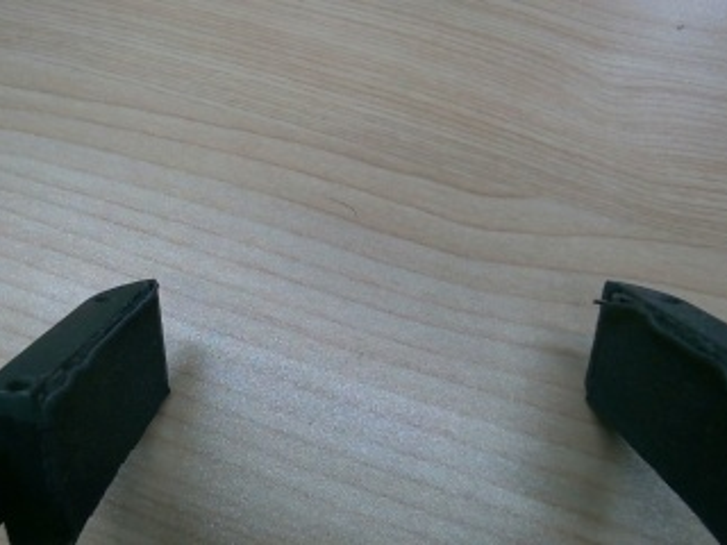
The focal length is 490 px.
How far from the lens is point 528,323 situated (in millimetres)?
109

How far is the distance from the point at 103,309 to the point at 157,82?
0.088 metres

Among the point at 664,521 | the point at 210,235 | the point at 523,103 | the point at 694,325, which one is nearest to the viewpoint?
the point at 694,325

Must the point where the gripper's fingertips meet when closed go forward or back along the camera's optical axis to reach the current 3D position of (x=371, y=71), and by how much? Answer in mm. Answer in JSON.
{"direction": "forward", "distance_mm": 30}

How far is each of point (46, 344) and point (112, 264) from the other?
0.161ft

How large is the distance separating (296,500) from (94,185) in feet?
0.294

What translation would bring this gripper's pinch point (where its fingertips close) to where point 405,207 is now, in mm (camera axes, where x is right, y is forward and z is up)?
(8, 9, 24)

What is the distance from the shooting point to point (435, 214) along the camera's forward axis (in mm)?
121

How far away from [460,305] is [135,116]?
99mm

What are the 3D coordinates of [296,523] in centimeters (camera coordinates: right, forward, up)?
(-1.2, 8.8, -4.5)

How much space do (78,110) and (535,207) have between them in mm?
124

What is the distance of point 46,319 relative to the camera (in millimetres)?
103

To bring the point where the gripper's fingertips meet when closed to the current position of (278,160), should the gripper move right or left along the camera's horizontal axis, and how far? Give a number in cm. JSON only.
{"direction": "left", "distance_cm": 2.4}

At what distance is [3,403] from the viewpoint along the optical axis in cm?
5.4

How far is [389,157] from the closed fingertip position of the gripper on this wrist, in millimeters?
41

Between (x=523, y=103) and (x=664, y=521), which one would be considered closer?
(x=664, y=521)

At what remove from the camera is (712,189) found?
0.129 m

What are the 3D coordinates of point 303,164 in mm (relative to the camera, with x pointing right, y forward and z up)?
(-16, 126, 28)

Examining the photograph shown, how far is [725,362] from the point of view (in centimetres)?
6.5

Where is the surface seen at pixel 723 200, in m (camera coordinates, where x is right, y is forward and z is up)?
(0.089, 0.127, 0.018)

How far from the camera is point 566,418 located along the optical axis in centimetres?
9.9

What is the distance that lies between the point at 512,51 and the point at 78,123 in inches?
4.94

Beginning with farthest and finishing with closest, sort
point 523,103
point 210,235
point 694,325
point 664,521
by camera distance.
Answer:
point 523,103, point 210,235, point 664,521, point 694,325

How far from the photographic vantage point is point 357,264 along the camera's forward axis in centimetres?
11.3

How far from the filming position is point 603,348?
3.39 inches

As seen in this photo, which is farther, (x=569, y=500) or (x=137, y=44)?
(x=137, y=44)

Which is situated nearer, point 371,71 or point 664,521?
point 664,521
